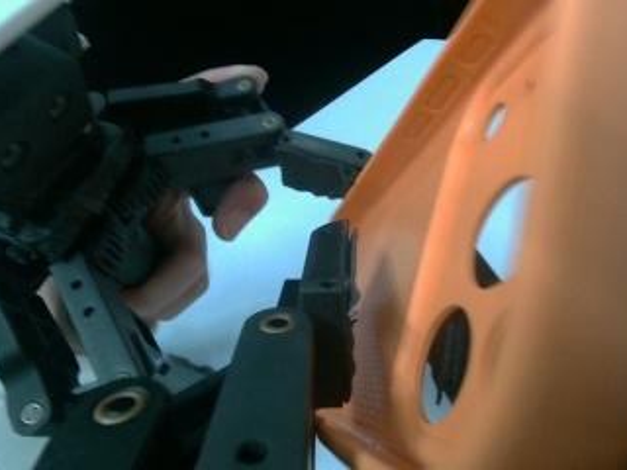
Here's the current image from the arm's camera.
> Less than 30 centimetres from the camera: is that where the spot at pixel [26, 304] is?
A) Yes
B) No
A
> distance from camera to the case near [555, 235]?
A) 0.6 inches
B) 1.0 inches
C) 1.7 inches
C
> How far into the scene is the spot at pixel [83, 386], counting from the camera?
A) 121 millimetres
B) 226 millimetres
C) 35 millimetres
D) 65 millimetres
A
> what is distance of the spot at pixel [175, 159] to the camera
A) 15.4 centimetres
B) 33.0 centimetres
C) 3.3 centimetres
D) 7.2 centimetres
A
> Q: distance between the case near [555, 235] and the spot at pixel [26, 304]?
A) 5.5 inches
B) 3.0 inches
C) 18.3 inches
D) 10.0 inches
A
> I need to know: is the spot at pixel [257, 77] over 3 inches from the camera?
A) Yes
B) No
A
